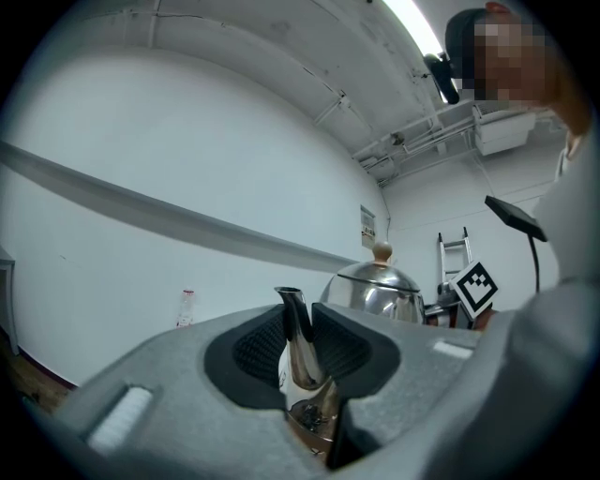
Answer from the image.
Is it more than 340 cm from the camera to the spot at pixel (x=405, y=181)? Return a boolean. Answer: False
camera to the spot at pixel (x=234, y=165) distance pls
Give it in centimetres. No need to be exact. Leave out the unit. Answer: 80
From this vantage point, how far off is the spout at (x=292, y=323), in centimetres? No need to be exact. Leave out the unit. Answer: 10
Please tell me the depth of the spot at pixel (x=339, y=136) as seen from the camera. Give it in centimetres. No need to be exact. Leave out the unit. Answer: 169
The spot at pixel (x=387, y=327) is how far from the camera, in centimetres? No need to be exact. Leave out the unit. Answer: 7
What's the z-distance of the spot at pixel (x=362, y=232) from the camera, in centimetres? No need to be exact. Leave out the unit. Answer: 169
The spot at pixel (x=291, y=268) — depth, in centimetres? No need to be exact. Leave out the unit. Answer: 111
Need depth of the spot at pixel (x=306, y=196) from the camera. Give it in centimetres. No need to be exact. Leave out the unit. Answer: 114
